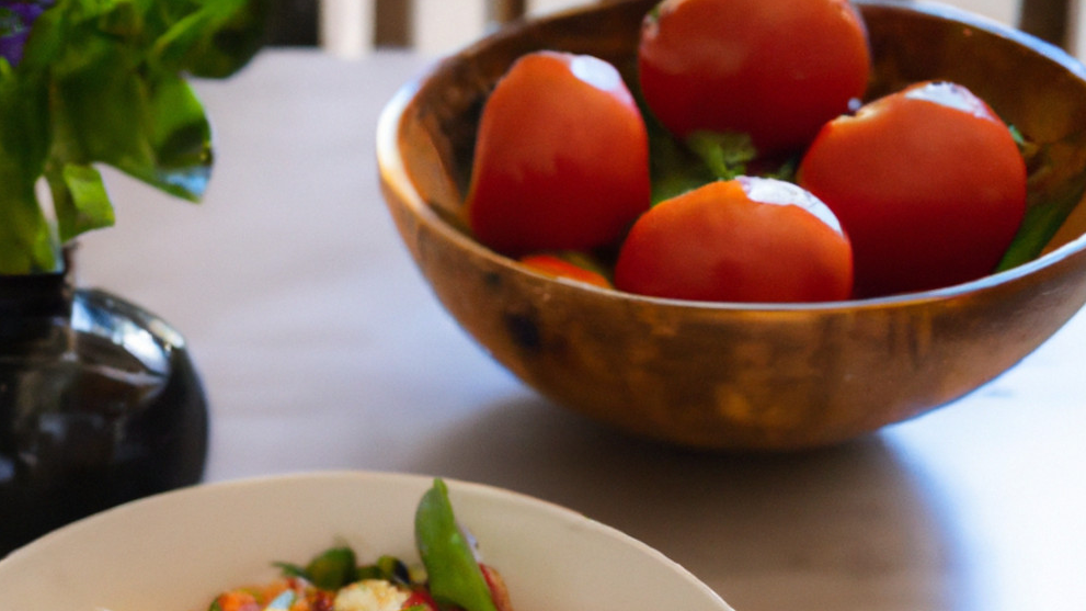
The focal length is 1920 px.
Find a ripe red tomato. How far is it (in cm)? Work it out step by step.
Position in the image: (739, 246)
Opposite edges: (620, 249), (846, 246)
Size in the image = √((846 - 620)² + (249 - 246)²) = 226 px
Real size ≈ 6.9 cm
Distance from the camera = focal length · real size / size in the image = 1920 · 6.9 / 226 = 58.6 cm
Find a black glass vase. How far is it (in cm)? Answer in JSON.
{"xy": [35, 416], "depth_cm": 57.9}
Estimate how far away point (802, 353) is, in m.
0.568
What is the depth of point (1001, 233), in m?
0.625
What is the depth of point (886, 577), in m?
0.629
